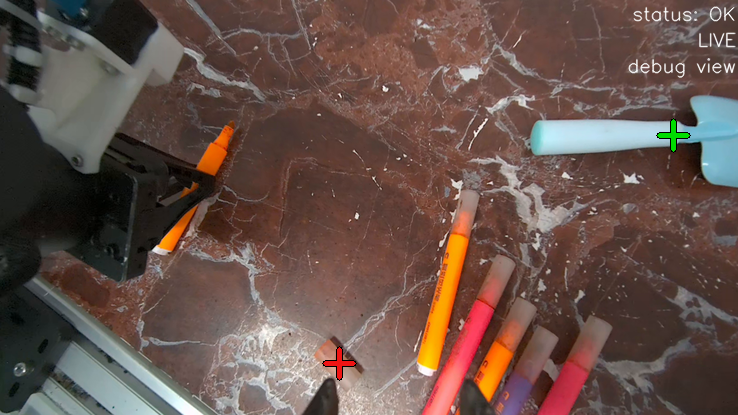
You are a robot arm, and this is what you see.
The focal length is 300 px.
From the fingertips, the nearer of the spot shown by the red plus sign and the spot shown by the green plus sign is the spot shown by the red plus sign.
